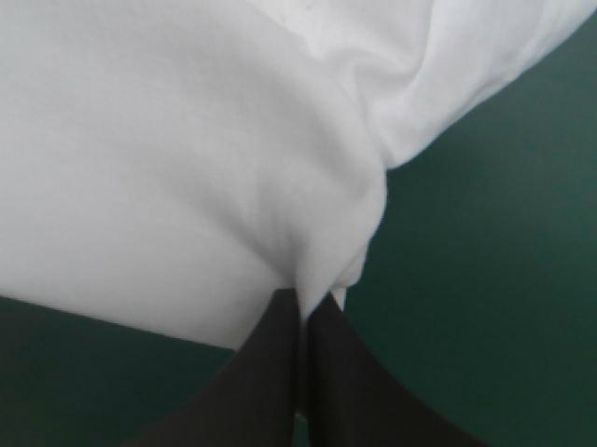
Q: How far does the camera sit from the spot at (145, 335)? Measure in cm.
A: 19.2 centimeters
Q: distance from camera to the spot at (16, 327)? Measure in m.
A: 0.199 meters
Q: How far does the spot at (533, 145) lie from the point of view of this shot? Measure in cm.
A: 14.5 centimeters
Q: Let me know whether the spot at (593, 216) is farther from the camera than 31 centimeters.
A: no
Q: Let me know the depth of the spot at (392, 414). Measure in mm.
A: 67 millimeters
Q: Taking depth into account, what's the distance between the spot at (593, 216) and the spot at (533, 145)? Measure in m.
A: 0.032 meters
